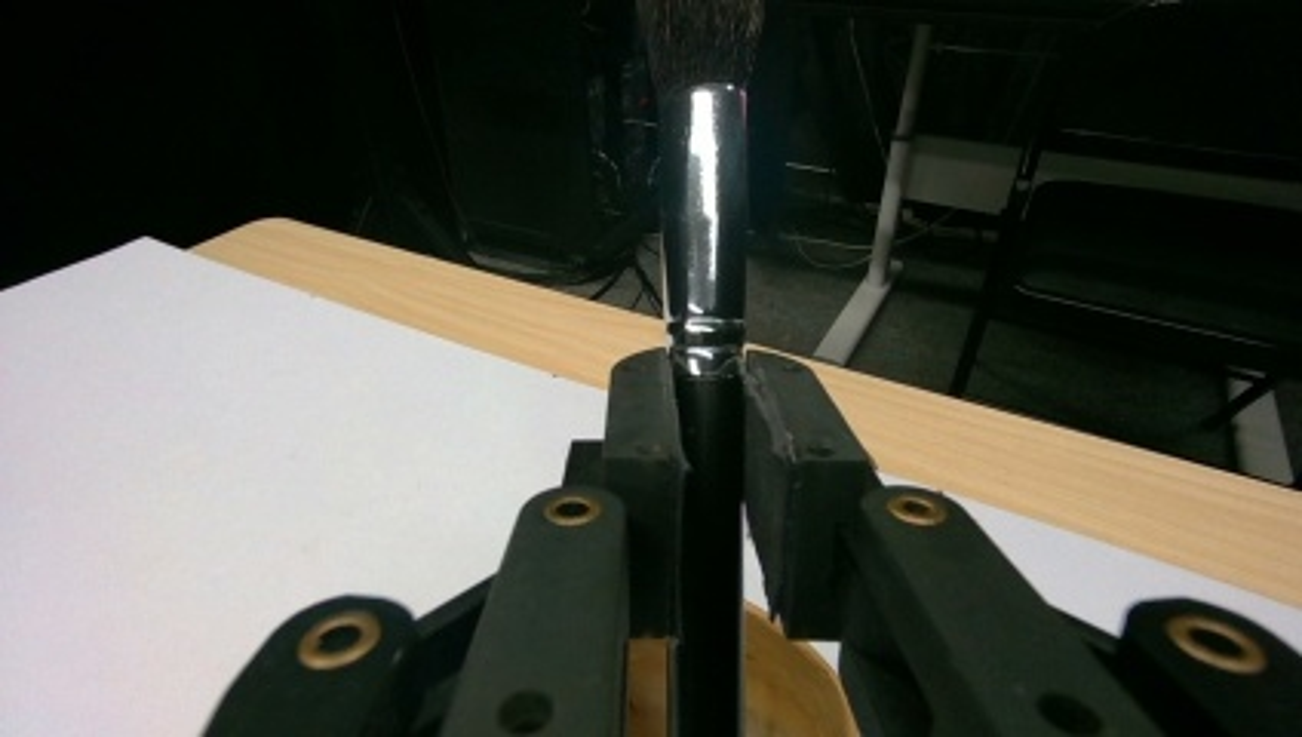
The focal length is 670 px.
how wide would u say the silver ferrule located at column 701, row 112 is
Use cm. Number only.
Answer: 1.1
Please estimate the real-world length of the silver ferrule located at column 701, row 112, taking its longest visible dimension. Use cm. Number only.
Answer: 3.7
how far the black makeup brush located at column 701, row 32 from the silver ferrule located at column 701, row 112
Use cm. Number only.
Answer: 1.0
